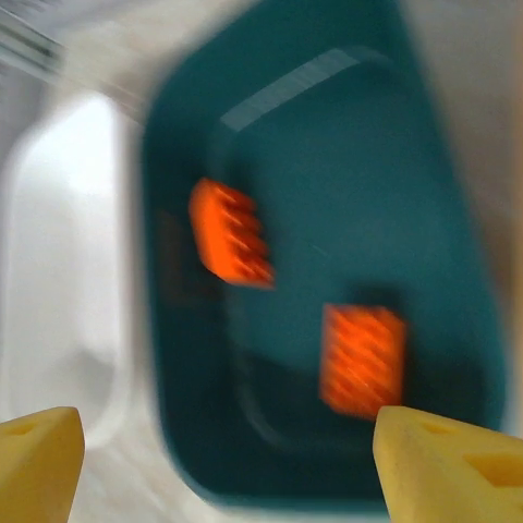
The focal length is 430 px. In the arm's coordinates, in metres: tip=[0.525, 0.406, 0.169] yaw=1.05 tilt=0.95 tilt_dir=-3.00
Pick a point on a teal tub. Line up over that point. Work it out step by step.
Teal tub: pixel (335, 131)
Where the gripper would land: (426, 396)
Offset right in the picture ≈ -0.031 m
Offset up in the picture ≈ 0.146 m
Picture right, in the arm's axes = (cos(yaw), sin(yaw)) = (cos(1.05), sin(1.05)) = (0.498, 0.867)
Picture up, in the arm's axes = (-sin(yaw), cos(yaw)) = (-0.867, 0.498)
Move = offset right × picture right + offset up × picture up = -0.031 × (0.498, 0.867) + 0.146 × (-0.867, 0.498) = (-0.142, 0.046) m
New position = tip + move = (0.525, 0.406) + (-0.142, 0.046) = (0.383, 0.452) m
Length of the move = √((-0.142)² + 0.046²) = 0.149 m
Lined up to begin with (within 0.02 m)? 0.149 ≥ 0.02, so no
